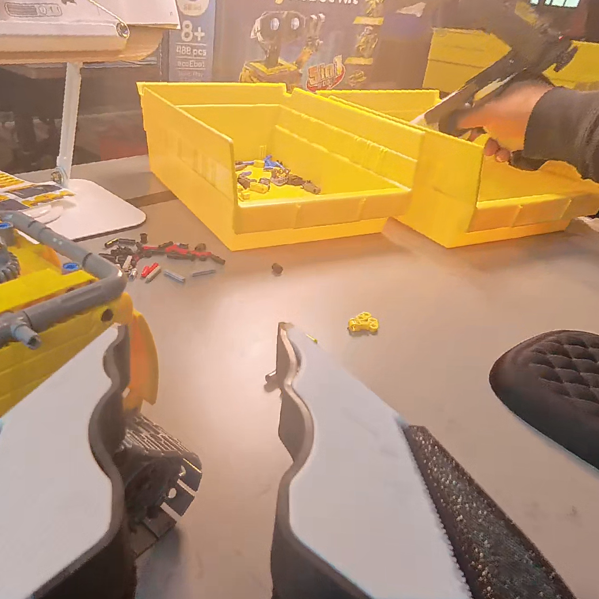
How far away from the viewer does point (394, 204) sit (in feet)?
1.721

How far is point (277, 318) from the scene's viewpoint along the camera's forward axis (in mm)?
375

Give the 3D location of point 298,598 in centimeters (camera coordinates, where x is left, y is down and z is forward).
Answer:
(0.0, 4.8, 6.9)

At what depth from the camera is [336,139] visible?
2.025 ft

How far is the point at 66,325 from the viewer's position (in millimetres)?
145

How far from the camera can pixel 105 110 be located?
64.9 centimetres

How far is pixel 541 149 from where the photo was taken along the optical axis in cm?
58.8

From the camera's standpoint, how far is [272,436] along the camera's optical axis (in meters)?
0.261

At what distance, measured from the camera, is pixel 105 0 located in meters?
0.433

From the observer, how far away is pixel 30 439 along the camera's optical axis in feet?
0.257
